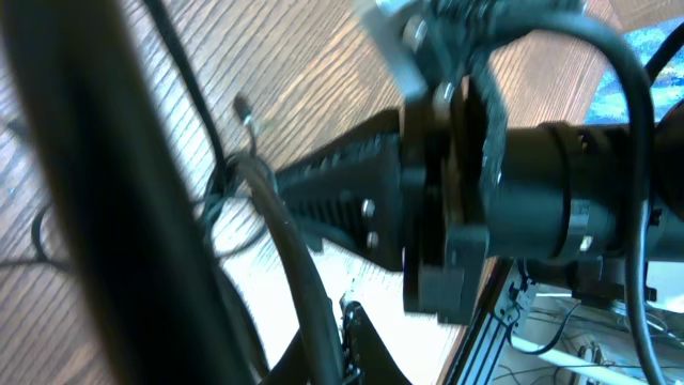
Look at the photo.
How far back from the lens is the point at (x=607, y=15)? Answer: About 66.0 centimeters.
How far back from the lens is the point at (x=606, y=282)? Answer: About 36.1 centimeters.
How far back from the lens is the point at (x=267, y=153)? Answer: About 32.8 centimeters.
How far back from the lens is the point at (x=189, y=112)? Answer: About 29.4 centimeters.
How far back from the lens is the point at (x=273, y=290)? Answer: About 32.8 centimeters.
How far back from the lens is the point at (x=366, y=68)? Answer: About 38.4 centimeters.
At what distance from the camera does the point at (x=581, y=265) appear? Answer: About 38.6 centimeters.
